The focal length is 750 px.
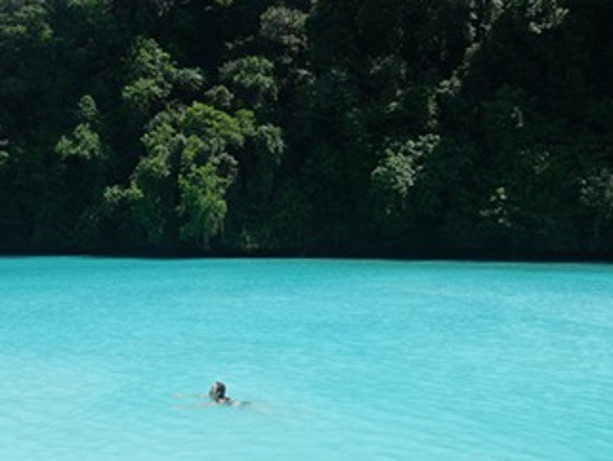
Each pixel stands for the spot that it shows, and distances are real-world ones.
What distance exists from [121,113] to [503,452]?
1192 inches

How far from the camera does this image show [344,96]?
103ft

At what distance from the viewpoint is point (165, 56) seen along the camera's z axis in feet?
116

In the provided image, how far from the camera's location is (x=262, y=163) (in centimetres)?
3191

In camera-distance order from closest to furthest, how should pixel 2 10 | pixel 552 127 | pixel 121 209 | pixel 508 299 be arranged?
pixel 508 299
pixel 552 127
pixel 121 209
pixel 2 10

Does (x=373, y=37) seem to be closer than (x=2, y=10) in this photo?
Yes

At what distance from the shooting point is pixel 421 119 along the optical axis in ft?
98.8

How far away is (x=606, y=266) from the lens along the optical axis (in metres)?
24.8

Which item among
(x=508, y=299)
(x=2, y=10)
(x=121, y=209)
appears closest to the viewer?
(x=508, y=299)

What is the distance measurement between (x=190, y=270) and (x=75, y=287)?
18.3 ft

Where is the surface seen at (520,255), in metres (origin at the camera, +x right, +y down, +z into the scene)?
(8.01, 0.85, 28.72)

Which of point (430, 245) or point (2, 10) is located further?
point (2, 10)

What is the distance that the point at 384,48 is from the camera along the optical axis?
32427 millimetres

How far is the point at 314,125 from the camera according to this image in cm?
3233

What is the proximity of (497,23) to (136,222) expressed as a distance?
59.1ft

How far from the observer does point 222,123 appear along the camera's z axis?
1250 inches

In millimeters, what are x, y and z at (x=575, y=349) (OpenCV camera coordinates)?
(4331, 1867, 12535)

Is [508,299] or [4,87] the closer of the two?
[508,299]

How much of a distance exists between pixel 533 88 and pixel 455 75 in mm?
3176

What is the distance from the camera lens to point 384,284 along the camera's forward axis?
21647mm

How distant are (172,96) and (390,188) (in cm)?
1245

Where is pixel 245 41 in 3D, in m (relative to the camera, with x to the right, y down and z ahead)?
(-2.98, -9.21, 35.52)

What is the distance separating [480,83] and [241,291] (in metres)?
14.7
